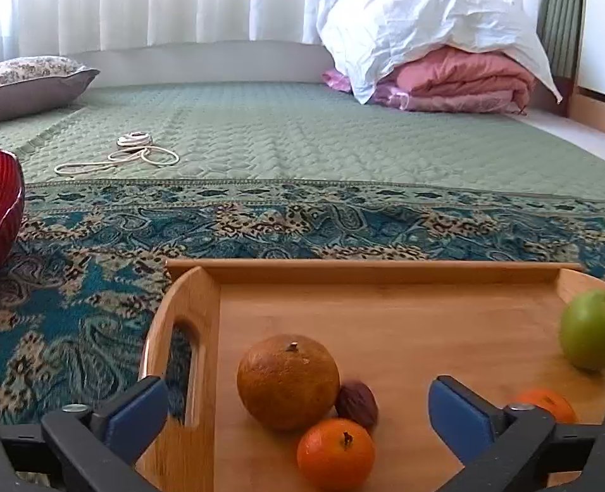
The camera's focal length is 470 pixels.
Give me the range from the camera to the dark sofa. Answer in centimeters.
can't see any dark sofa

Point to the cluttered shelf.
not in this picture

How do the surface at 173,167 and the dark date compare, which is closer to the camera?
the dark date

Tell me which of the surface at 531,255 and the surface at 457,374 is more distant from the lens.
the surface at 531,255

Along the viewing direction, how far away is the surface at 593,93 in centimeters?
144.5cm

Which of the surface at 165,251 and the small tangerine at 336,453 is the camera farther from?
the surface at 165,251

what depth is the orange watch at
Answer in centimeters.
can't see any orange watch

